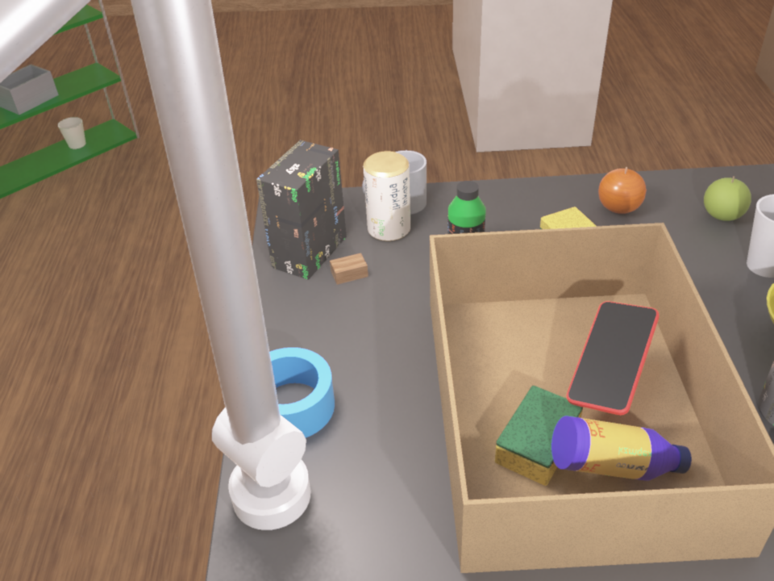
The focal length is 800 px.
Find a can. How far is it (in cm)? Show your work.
Location: (387, 195)
Edges: (386, 151), (388, 240)
Apparent span = √((388 − 386)² + (240 − 151)²) = 89 px
True span ≈ 13.2 cm
Distance from the camera = focal length × true span ÷ apparent span = 800 × 13.2 ÷ 89 = 118.7 cm
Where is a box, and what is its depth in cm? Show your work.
Location: (303, 208)
Edges: (295, 145), (308, 279)
Apparent span = √((308 − 295)² + (279 − 145)²) = 135 px
True span ≈ 19.0 cm
Distance from the camera = focal length × true span ÷ apparent span = 800 × 19.0 ÷ 135 = 112.6 cm
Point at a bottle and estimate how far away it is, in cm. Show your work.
Location: (615, 449)
Edges: (551, 440), (691, 460)
Apparent span = √((691 − 551)² + (460 − 440)²) = 141 px
True span ≈ 15.2 cm
Distance from the camera = focal length × true span ÷ apparent span = 800 × 15.2 ÷ 141 = 86.2 cm
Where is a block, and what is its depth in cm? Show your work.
Location: (348, 269)
Edges: (331, 273), (366, 264)
Apparent span = √((366 − 331)² + (273 − 264)²) = 36 px
True span ≈ 5.2 cm
Distance from the camera = focal length × true span ÷ apparent span = 800 × 5.2 ÷ 36 = 115.6 cm
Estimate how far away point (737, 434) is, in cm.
82.9
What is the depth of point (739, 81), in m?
2.868
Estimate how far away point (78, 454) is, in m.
1.735
